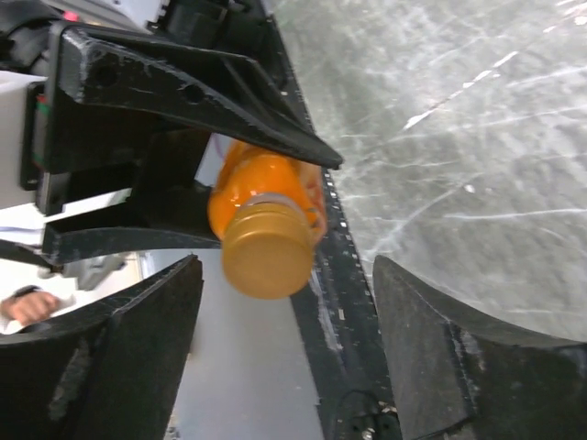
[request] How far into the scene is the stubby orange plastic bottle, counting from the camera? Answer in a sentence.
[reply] The stubby orange plastic bottle sits about 15.1 centimetres away.
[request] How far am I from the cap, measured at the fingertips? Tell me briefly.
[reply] Around 1.3 centimetres to the cap.
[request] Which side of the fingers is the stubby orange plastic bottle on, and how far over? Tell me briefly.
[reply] 0.9 centimetres to the left, roughly.
